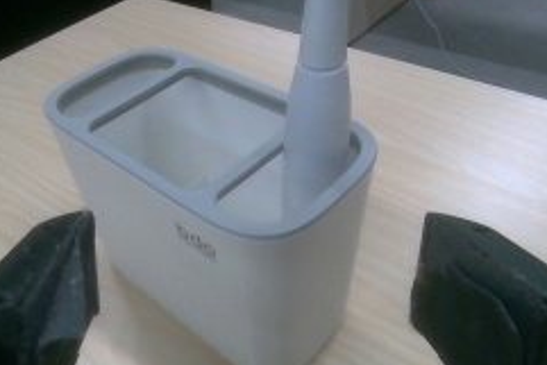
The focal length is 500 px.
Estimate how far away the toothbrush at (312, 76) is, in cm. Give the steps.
True size: about 1.7 cm
Edges: (293, 75), (348, 79)
Size in pixels = sqrt((348 - 293)^2 + (79 - 75)^2) = 55 px
Depth = focal length * true size / size in pixels = 500 * 1.7 / 55 = 15.5 cm
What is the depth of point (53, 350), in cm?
7.6
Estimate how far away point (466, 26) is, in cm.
182.6
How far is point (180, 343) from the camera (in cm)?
26.1
